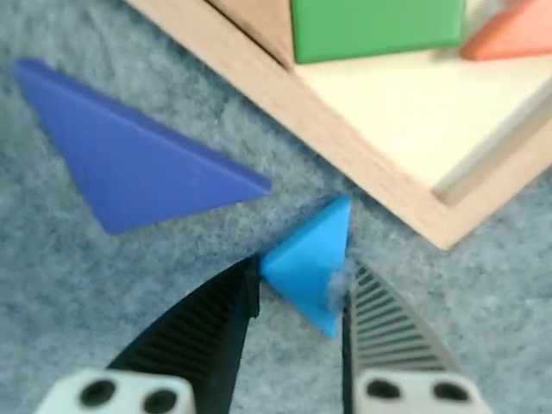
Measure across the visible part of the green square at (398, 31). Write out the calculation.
Actual span ≈ 3.5 cm
Endpoints: (292, 31), (464, 31)
Span in the image = 464 - 292 = 172 px
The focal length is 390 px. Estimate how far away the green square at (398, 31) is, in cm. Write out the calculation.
Depth = focal length × actual span / span in the image = 390 × 3.5 / 172 = 7.9 cm
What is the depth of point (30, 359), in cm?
14.5
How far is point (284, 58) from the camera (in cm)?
8.7
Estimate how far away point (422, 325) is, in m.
0.090
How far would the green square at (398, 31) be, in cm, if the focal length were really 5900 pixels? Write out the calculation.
Depth = focal length × actual span / span in the image = 5900 × 3.5 / 172 = 120.1 cm
